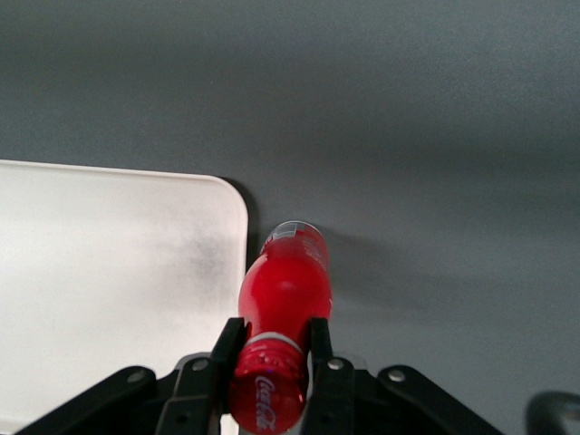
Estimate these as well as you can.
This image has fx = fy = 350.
> Quick sanity check: the coke bottle at pixel (283, 300) more than 30cm out from the camera?
Options: Yes | No
No
> Quick sanity check: the spot at (233, 31) more than 60cm out from the camera?
Options: No | Yes
No
> Quick sanity check: the spot at (53, 101) more than 40cm out from the camera?
Options: No | Yes
No
> Quick sanity check: the spot at (171, 25) more than 10cm out from the camera?
Options: No | Yes
Yes
> Quick sanity check: the spot at (364, 299) more than 10cm out from the camera?
Options: Yes | No
Yes
> Quick sanity check: the spot at (85, 239) more than 10cm out from the camera?
Options: Yes | No
Yes
